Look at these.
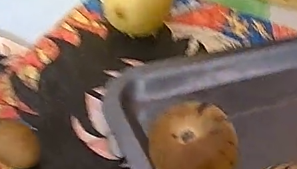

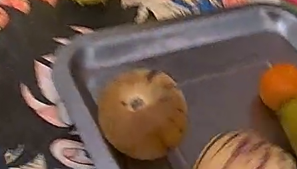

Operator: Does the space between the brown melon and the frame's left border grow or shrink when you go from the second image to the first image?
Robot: grow
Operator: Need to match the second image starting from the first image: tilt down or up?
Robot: down
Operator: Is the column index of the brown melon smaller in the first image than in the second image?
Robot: no
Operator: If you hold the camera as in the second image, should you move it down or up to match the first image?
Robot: up
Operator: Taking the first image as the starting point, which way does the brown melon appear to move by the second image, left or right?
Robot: left
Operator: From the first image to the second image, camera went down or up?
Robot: down
